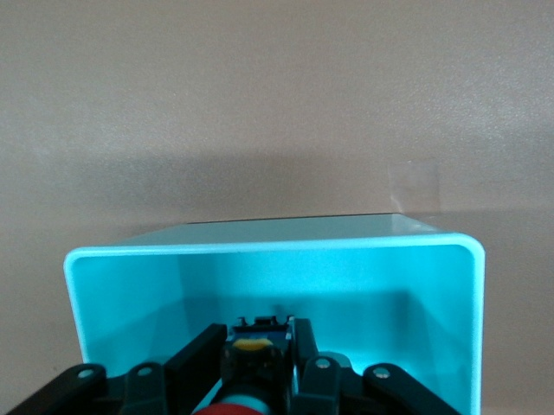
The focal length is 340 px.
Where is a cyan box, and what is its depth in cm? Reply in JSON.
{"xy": [387, 285], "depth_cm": 18.4}
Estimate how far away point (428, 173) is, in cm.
17.1
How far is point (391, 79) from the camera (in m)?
0.17
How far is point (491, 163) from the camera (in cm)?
16.6
